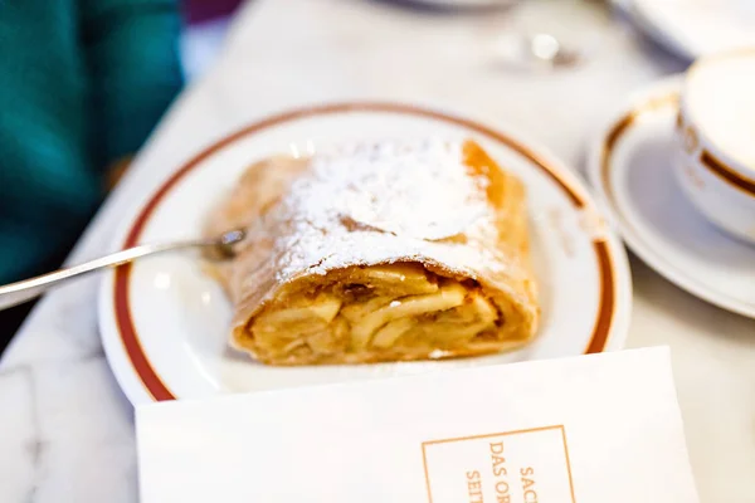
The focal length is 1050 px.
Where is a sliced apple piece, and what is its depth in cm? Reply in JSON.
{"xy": [407, 309], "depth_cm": 36.7}
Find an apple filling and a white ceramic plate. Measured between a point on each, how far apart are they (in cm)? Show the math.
Apple filling: pixel (374, 316), depth ≈ 36.9 cm
White ceramic plate: pixel (198, 315), depth ≈ 38.5 cm
Difference in the image plane ≈ 6.4 cm
Depth difference = 38.5 − 36.9 = 1.6 cm
Straight-line distance = √(difference in the image plane² + depth difference²) = √(6.4² + 1.6²) = 6.6 cm
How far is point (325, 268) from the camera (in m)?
0.356
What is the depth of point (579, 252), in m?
0.392
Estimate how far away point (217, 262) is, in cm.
40.3
